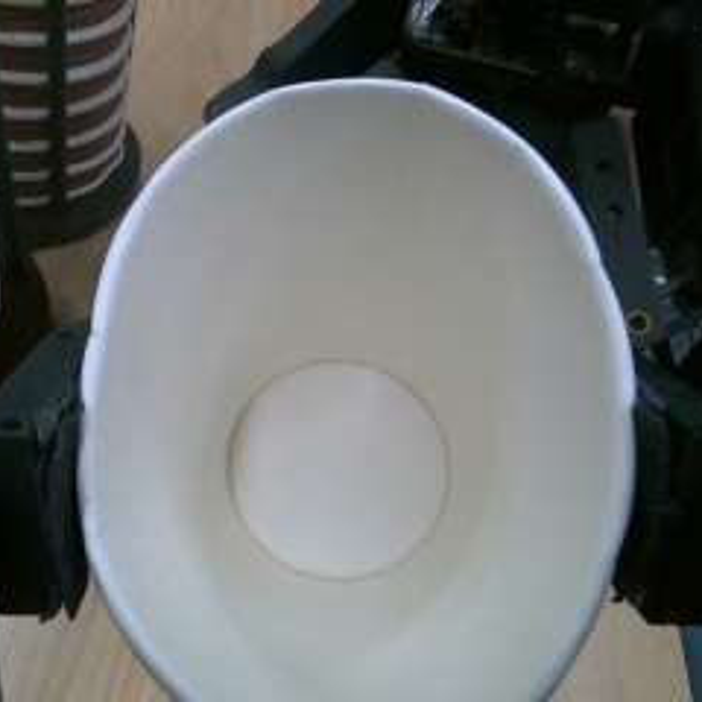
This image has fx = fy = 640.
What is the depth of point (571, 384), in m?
0.08
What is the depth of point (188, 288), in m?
0.09
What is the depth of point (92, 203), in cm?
27.2
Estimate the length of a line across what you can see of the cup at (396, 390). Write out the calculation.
Actual span ≈ 6.5 cm
Opposite edges: (83, 390), (633, 390)
Span in the image = 633 - 83 = 550 px
